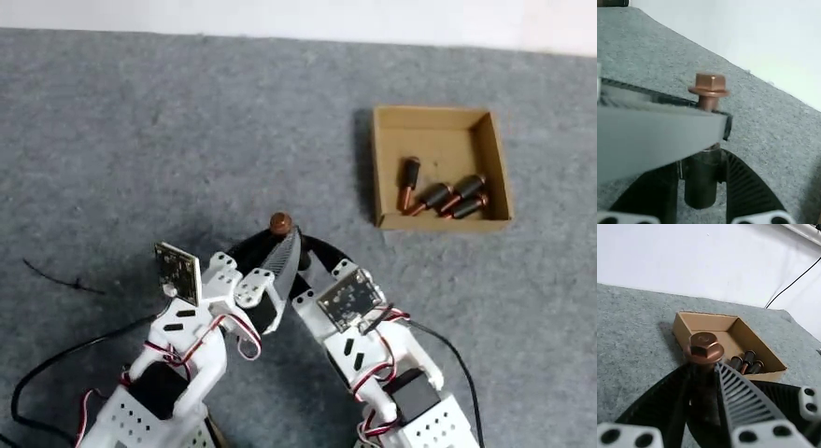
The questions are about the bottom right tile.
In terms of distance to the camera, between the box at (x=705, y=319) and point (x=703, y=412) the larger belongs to the box at (x=705, y=319).
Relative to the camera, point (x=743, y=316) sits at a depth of 23 in.
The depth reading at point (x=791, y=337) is 24 in.
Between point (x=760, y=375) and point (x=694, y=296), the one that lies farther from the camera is point (x=694, y=296).
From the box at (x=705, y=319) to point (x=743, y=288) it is 10 in.
